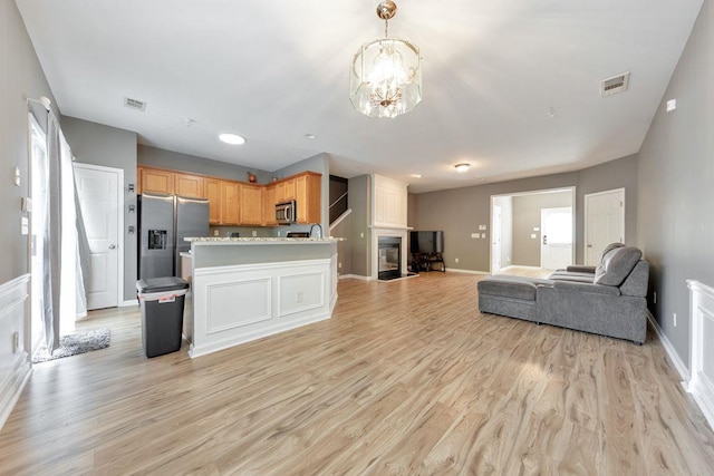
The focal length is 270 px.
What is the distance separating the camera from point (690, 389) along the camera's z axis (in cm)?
186

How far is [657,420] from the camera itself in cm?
158

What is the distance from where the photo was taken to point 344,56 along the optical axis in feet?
7.63

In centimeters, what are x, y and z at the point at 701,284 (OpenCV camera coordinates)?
(220, 30, 174)

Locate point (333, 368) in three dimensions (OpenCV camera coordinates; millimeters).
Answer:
(-195, 1061, 2213)

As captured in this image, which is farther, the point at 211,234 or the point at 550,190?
the point at 550,190

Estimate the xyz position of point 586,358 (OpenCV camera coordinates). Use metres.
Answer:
(2.00, 1.05, 2.38)

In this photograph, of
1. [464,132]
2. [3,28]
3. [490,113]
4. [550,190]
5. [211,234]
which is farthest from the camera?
[550,190]

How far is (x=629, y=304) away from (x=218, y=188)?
250 inches

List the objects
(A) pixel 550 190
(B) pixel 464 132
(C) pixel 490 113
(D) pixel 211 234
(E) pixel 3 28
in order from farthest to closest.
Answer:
(A) pixel 550 190 > (D) pixel 211 234 > (B) pixel 464 132 > (C) pixel 490 113 > (E) pixel 3 28

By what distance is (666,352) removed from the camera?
2469mm

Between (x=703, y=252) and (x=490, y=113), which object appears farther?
(x=490, y=113)

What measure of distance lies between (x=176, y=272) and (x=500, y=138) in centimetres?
560

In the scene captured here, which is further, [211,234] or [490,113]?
[211,234]

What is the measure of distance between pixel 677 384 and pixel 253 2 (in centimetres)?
397

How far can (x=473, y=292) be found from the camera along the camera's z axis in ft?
17.0

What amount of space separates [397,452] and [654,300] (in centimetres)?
382

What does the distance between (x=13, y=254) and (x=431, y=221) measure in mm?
8641

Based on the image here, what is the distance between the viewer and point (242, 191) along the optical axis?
5.83m

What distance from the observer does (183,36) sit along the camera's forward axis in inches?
83.0

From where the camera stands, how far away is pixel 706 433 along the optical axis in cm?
149

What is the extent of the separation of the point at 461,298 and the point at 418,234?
162 inches

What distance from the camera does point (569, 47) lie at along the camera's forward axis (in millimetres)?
2180
